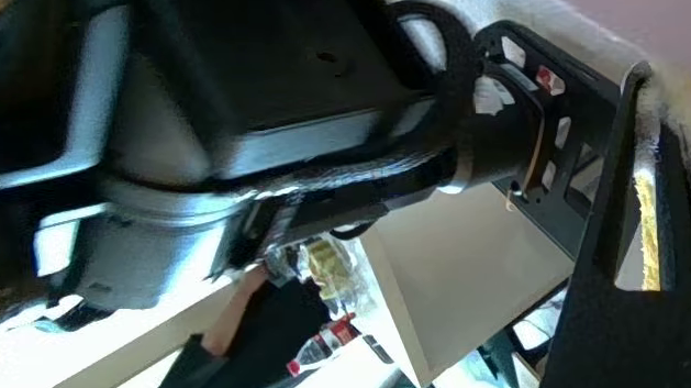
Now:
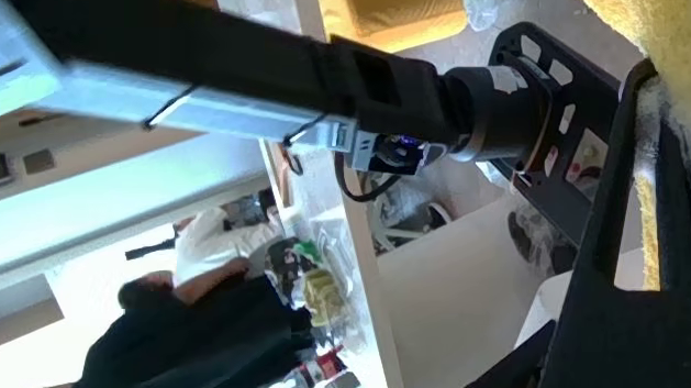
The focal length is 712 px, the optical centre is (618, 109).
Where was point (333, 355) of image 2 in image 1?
[346, 322]
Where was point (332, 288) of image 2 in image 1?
[336, 260]
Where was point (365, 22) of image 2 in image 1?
out of view
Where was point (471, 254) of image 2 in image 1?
[475, 204]
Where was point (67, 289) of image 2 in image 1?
hidden
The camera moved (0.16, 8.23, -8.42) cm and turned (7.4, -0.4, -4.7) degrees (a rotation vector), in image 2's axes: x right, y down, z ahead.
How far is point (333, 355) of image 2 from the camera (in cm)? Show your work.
In image 1: (346, 322)
Lens distortion: small
Without the rotation = (346, 322) rotated by (-7.4, 0.4, 4.7) degrees = (318, 402)
Parallax in y = 402 - 355 = 47 px
Pixels from centre = 402 - 109 = 293 px
Depth = (focal length * move down - pixels from centre * move ahead) / parallax = (712 * 8.23 - 293 * (-8.42)) / 47 = (5859.76 - (-2467.06)) / 47 = 8326.82 / 47 = 177.2 cm
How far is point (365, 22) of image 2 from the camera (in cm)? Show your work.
In image 1: out of view, so can't triangulate
Estimated depth: about 219.0 cm
